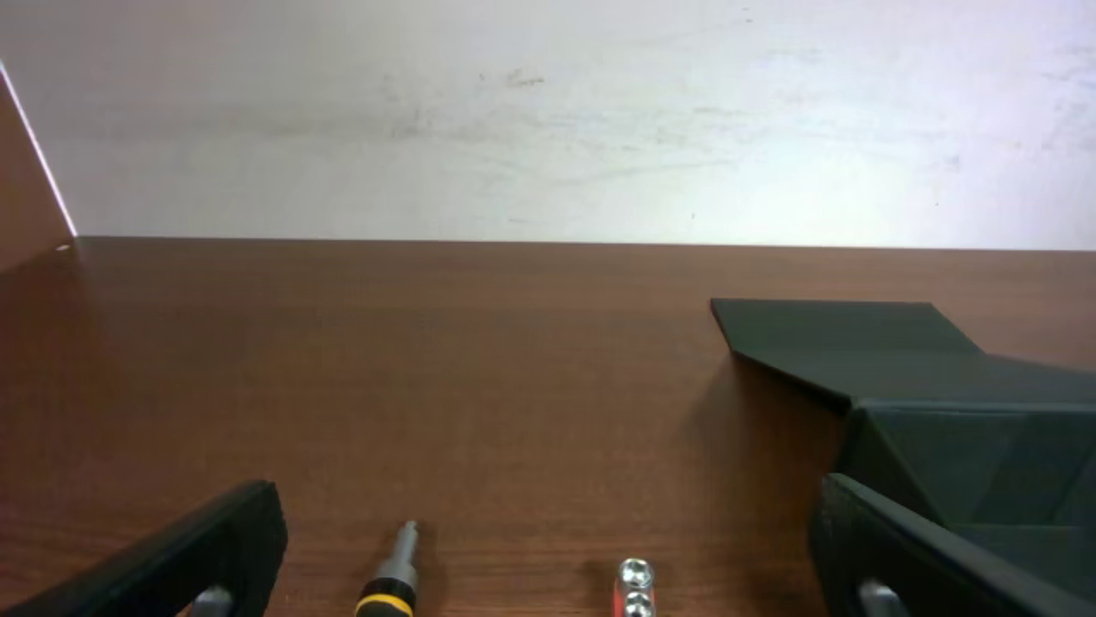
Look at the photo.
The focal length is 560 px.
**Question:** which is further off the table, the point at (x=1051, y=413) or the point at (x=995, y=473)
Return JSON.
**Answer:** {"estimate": "point at (x=1051, y=413)"}

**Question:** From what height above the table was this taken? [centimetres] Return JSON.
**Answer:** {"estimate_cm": 25.5}

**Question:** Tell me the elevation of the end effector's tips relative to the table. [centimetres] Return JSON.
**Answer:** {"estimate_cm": 17.8}

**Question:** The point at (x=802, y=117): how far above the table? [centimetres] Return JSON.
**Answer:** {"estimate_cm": 14.2}

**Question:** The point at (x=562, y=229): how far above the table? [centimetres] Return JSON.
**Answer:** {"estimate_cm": 1.5}

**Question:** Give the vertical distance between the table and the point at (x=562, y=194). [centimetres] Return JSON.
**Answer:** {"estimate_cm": 5.5}

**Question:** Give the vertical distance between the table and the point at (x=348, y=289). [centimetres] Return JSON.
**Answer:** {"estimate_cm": 0.0}

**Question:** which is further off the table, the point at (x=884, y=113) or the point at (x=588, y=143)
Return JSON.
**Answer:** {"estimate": "point at (x=884, y=113)"}

